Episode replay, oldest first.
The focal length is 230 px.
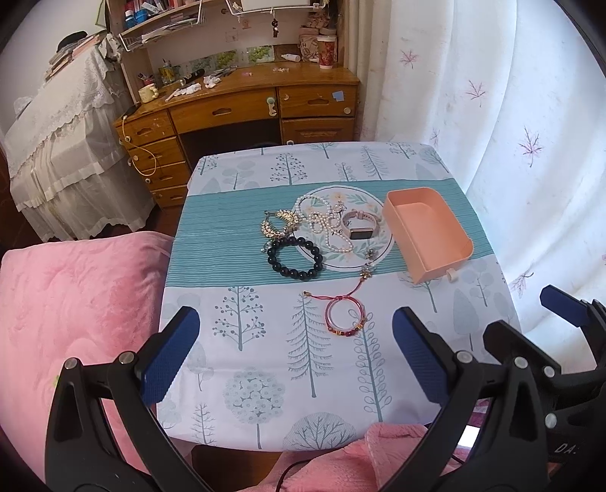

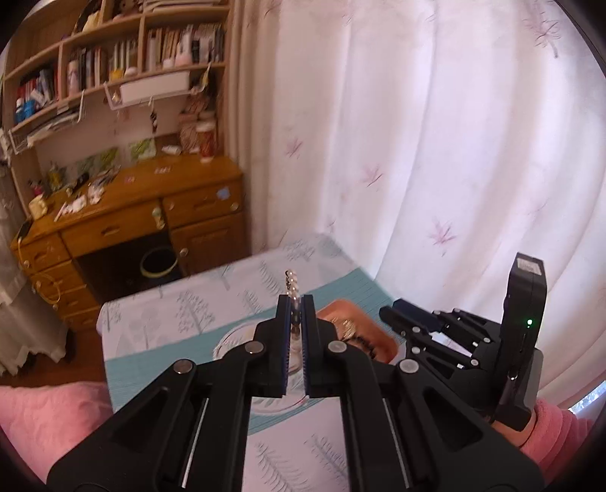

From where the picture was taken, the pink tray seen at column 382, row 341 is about 16.4 in away.
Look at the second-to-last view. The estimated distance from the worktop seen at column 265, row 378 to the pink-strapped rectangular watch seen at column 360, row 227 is 12.3 in.
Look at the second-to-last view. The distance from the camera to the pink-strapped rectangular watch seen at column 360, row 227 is 17.0 in.
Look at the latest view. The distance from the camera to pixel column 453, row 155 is 12.3 in.
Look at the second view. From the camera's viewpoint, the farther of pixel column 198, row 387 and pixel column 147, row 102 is pixel column 147, row 102.
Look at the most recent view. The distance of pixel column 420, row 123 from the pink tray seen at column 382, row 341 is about 16.8 in.
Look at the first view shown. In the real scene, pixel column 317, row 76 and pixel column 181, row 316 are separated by 43.2 in, point to point.
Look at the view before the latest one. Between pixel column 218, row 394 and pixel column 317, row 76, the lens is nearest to pixel column 218, row 394.
